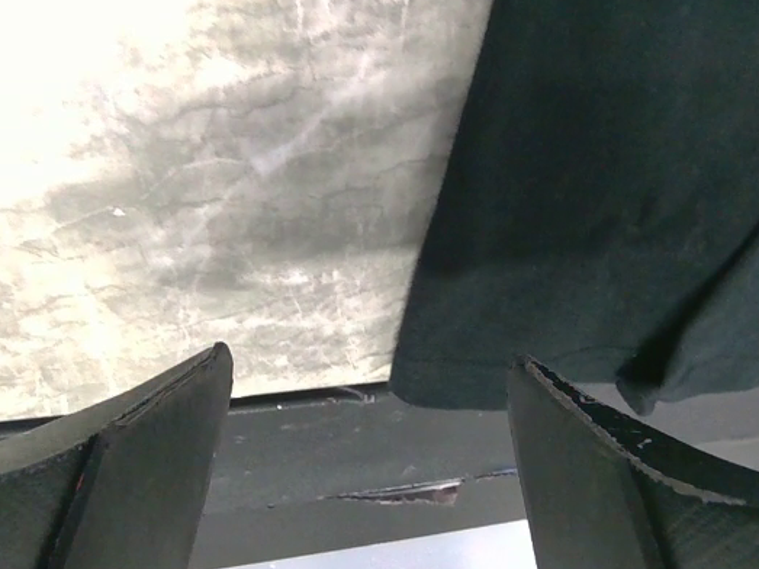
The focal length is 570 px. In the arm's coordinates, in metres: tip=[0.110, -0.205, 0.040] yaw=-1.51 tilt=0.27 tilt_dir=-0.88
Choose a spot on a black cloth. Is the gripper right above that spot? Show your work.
Black cloth: pixel (642, 230)
Where the gripper would land: (346, 279)
Gap right in the picture ≈ 0.092 m
Gap up in the picture ≈ 0.011 m
Picture right, in the arm's axes = (cos(yaw), sin(yaw)) = (cos(-1.51), sin(-1.51)) = (0.061, -0.998)
Picture up, in the arm's axes = (-sin(yaw), cos(yaw)) = (0.998, 0.061)
Move = gap right × picture right + gap up × picture up = 0.092 × (0.061, -0.998) + 0.011 × (0.998, 0.061) = (0.017, -0.091) m
Goal = tip + move = (0.110, -0.205) + (0.017, -0.091) = (0.127, -0.296) m
Distance to move = √(0.017² + (-0.091)²) = 0.093 m
Lined up (within 0.02 m)? 0.093 ≥ 0.02, so no
